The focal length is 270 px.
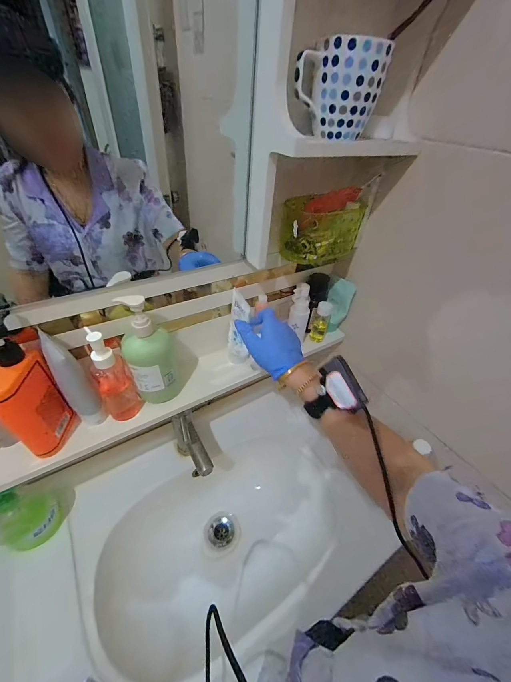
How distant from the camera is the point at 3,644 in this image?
400 millimetres

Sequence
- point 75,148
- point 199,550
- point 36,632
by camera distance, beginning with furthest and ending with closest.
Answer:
point 75,148, point 199,550, point 36,632

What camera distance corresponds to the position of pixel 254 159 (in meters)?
0.363

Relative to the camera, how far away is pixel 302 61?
0.993 feet

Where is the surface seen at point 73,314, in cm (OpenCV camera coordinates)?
(-25.2, -3.7, 37.3)

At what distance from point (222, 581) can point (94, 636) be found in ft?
0.781

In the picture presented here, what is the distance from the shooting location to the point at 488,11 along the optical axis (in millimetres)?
324

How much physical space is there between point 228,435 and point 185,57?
117.5 centimetres

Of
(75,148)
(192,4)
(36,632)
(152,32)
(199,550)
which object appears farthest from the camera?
(152,32)

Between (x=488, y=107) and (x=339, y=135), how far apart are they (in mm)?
205

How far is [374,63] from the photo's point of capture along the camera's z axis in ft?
0.975

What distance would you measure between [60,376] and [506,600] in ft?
1.640

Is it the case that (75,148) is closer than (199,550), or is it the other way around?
(199,550)

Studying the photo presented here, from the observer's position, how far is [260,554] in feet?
1.982

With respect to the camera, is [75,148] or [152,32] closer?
[75,148]

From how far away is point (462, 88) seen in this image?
379mm

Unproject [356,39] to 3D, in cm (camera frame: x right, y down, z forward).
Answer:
(10.6, -31.5, 28.3)

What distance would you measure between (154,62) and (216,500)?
4.636 ft

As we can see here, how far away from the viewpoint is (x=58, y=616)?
43.0 cm

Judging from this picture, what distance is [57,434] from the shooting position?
39.1 centimetres

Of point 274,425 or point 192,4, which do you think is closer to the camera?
point 274,425

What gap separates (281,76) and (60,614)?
81.0cm

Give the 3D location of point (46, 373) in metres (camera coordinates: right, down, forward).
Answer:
(-0.282, 0.044, 0.366)
